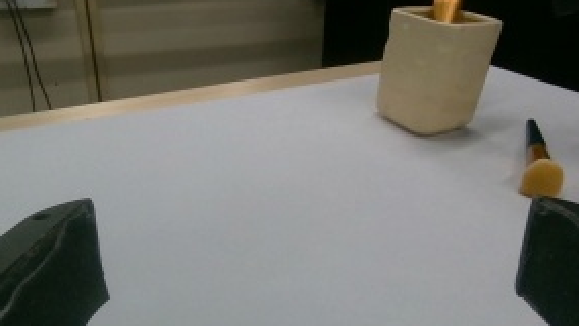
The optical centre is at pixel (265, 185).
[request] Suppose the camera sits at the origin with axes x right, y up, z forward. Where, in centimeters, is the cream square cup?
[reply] 15.3, 11.4, 39.3
